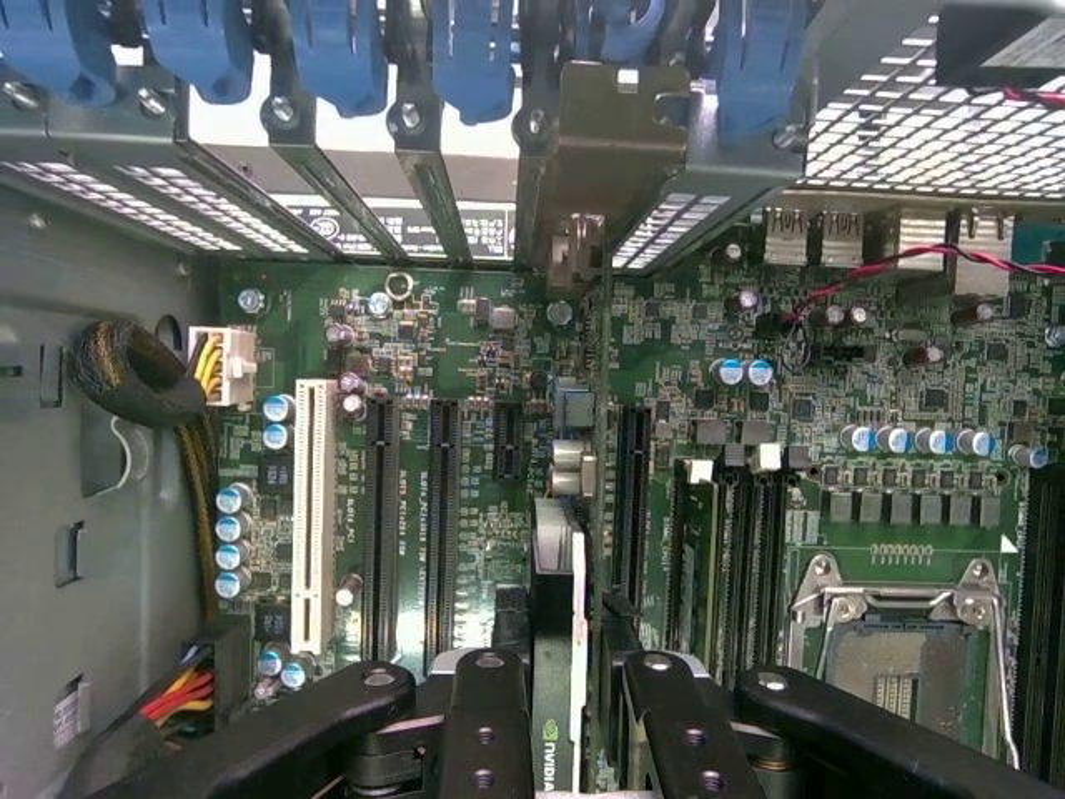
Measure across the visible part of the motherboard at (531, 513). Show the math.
Physical span ≈ 27.3 cm
Edge pixels: (220, 534), (1030, 481)
Apparent span = sqrt((1030 - 220)^2 + (534 - 481)^2) = 812 px
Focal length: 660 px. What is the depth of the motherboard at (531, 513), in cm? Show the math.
Depth = focal length * physical span / apparent span = 660 * 27.3 / 812 = 22.2 cm
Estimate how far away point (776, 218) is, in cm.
19.9
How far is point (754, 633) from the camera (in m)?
0.22
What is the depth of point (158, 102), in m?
0.10
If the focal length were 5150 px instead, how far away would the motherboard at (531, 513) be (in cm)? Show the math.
Depth = focal length * physical span / apparent span = 5150 * 27.3 / 812 = 173.1 cm
